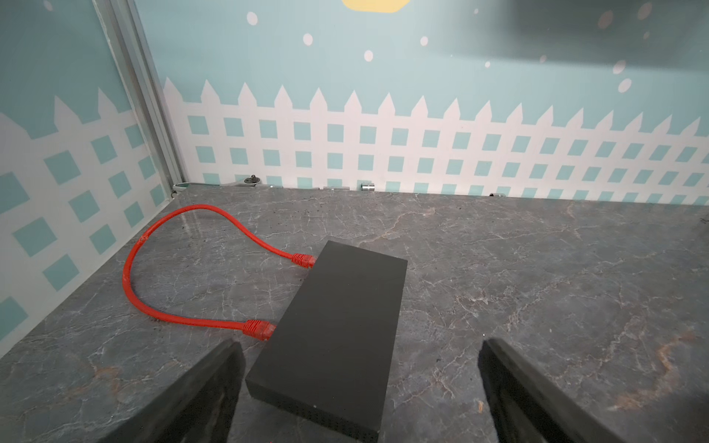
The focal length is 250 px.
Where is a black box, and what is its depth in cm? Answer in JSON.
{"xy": [318, 373], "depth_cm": 18.6}
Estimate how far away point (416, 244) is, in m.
0.356
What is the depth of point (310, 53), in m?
0.392
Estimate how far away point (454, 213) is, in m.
0.426
